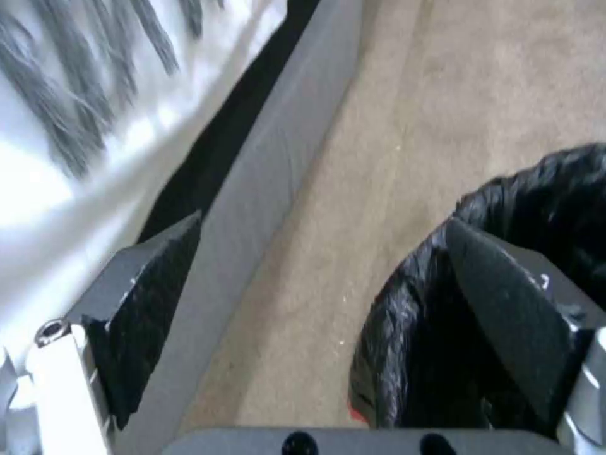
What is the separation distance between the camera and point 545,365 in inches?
3.37

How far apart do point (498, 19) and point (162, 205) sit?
0.901m

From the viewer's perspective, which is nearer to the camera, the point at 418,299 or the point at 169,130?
the point at 418,299

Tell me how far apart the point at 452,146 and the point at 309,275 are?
0.353 meters

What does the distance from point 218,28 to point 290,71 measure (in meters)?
0.237

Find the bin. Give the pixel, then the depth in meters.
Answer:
(568, 190), 0.203 meters

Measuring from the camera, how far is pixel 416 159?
623 mm

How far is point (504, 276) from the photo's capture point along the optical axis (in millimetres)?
102

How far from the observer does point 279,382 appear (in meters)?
0.465

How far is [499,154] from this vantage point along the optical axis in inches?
22.85

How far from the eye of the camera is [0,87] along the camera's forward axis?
16.6 cm

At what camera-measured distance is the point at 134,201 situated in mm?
241

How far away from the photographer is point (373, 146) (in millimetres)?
671

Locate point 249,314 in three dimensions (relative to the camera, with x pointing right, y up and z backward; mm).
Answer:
(-92, -115, -534)

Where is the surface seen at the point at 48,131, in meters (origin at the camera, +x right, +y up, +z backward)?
(-0.151, 0.042, -0.181)

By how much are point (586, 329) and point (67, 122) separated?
0.829 feet

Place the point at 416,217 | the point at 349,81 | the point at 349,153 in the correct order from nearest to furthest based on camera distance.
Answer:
1. the point at 416,217
2. the point at 349,153
3. the point at 349,81

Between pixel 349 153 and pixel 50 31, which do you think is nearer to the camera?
pixel 50 31
